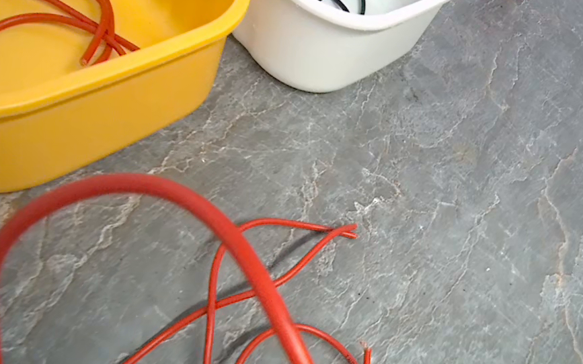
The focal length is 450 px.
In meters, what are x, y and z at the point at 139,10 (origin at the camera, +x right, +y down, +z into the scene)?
(-0.079, -0.085, 0.288)

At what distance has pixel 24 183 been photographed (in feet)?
0.676

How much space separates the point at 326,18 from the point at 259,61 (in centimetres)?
5.9

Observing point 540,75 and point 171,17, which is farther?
point 540,75

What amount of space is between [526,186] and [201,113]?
227 millimetres

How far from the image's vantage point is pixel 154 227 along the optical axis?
0.225m

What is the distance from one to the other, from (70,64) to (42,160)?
7.4cm

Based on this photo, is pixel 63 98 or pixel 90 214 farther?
pixel 90 214

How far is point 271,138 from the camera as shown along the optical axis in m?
0.271

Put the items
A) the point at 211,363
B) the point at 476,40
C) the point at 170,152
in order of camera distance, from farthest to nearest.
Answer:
1. the point at 476,40
2. the point at 170,152
3. the point at 211,363

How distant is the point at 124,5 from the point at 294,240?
0.505ft

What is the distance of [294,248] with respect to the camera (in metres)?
0.237

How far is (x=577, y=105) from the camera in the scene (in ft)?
1.290

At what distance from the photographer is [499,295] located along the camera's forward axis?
0.843 ft

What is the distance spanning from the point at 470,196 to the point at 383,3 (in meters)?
0.159

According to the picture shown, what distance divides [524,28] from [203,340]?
15.91 inches

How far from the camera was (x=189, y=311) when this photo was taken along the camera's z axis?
0.679 ft

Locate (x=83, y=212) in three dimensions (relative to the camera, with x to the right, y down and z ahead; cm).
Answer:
(-8.8, 1.5, 22.0)

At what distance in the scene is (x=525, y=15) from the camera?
44.5 cm

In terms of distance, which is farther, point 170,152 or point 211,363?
point 170,152

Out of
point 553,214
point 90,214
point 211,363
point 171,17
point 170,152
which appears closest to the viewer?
point 211,363

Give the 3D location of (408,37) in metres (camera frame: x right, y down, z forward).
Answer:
(0.076, -0.084, 0.295)

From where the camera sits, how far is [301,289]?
0.741ft
